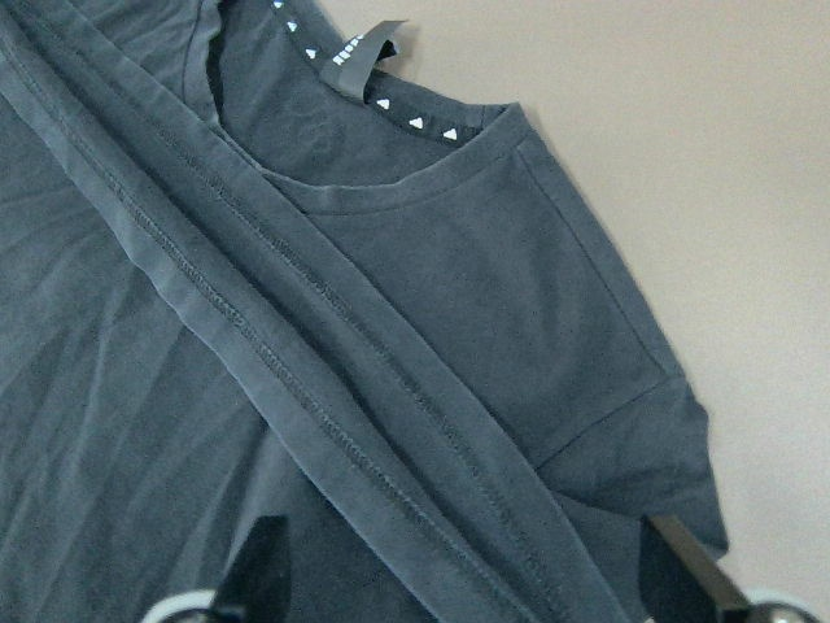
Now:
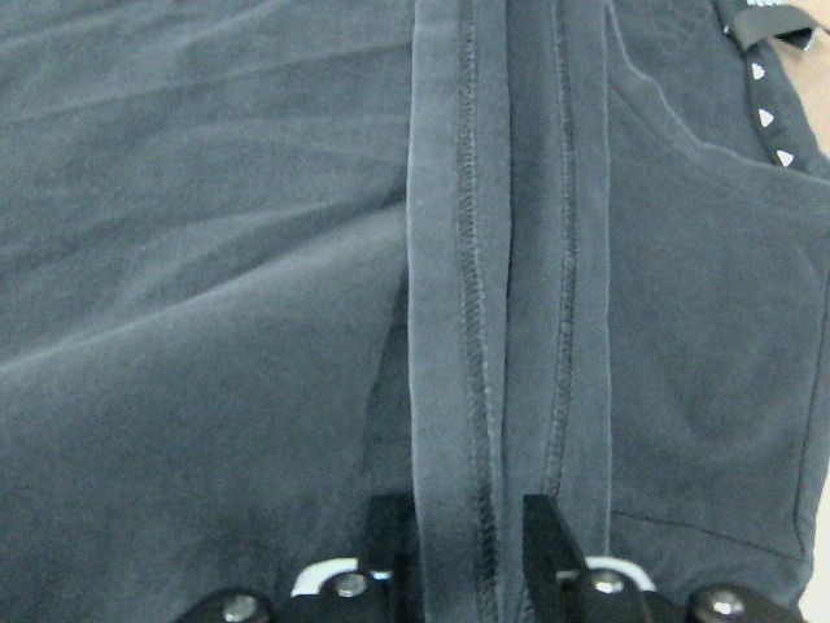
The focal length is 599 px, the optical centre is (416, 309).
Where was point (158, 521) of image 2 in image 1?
out of view
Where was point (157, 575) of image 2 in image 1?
out of view
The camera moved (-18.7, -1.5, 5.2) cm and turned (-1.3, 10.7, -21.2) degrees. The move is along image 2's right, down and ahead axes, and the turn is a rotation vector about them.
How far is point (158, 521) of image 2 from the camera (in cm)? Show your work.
Match in image 1: out of view, so can't triangulate
Depth by eye: about 15.4 cm
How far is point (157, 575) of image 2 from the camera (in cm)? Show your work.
Match in image 1: out of view, so can't triangulate
Depth by eye: about 15.2 cm
